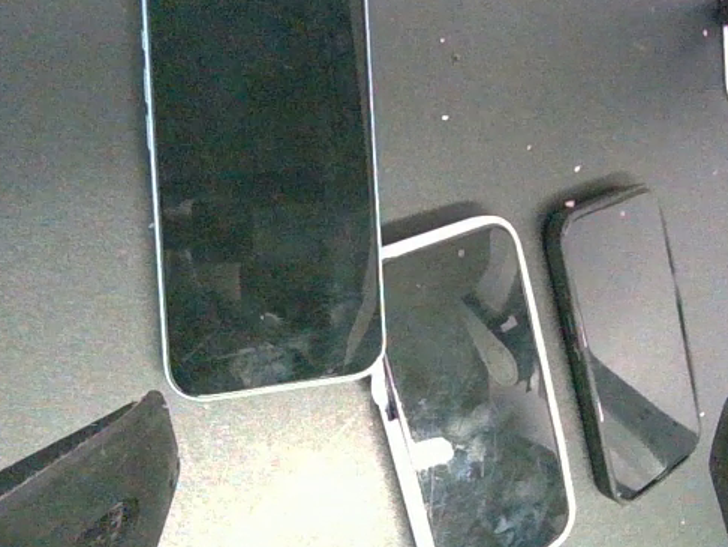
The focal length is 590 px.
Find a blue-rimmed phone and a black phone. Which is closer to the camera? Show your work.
Blue-rimmed phone: at (259, 168), depth ≈ 19.3 cm
Black phone: at (628, 340), depth ≈ 29.6 cm
Comparison: 19.3 < 29.6
Answer: blue-rimmed phone
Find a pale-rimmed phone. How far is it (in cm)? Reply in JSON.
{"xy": [477, 400], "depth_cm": 24.1}
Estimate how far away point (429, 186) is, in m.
0.239
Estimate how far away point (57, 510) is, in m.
0.068
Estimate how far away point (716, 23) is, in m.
0.351
